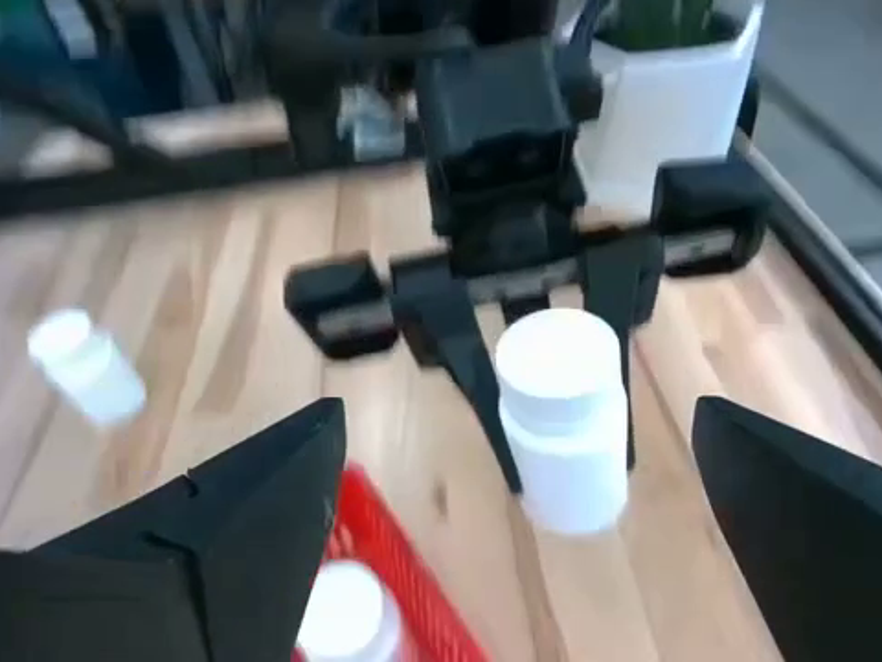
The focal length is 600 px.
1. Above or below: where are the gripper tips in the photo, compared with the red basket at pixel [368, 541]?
above
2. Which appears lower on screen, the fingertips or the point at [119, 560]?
the point at [119, 560]
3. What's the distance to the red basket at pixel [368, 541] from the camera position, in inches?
11.9
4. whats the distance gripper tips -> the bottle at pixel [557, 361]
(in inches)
2.3
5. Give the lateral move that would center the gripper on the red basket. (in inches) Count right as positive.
-2.6
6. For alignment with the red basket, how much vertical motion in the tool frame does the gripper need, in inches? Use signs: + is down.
+5.9
